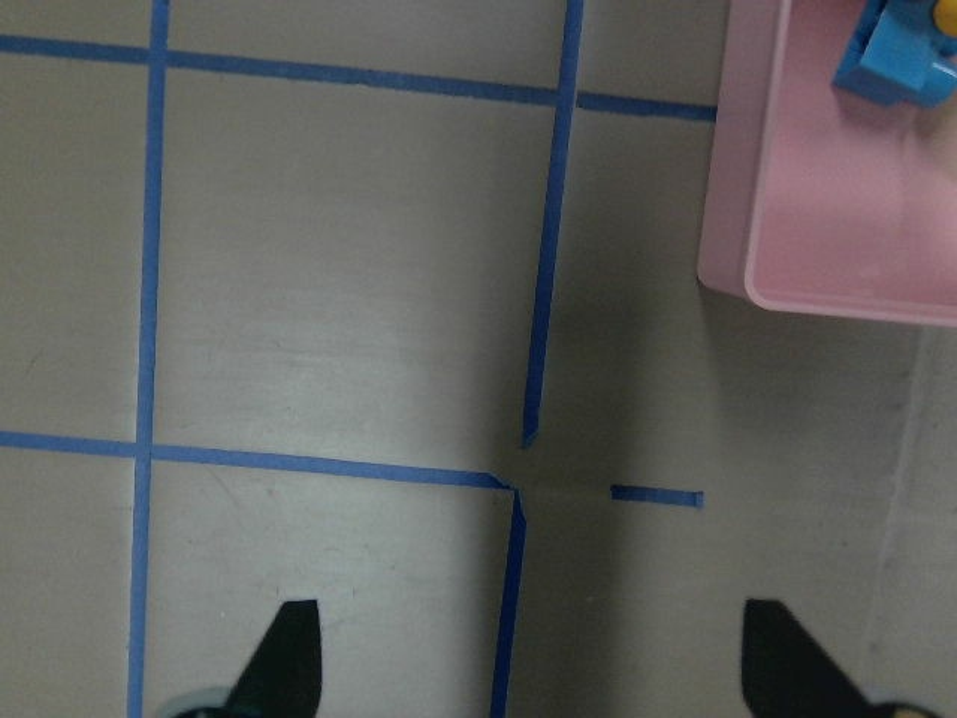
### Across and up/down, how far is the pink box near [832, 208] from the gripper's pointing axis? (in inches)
You'd move 8.2 inches right and 4.8 inches up.

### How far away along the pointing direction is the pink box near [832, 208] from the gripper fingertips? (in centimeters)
30.1 centimeters from the fingertips.

